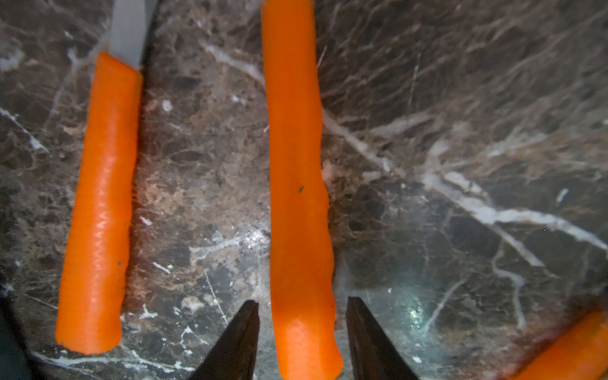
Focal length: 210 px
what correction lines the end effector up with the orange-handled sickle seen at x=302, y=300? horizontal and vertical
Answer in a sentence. You'd go 1 mm to the left and 11 mm up.
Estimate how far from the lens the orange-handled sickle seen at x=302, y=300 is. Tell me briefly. Depth: 87 mm.
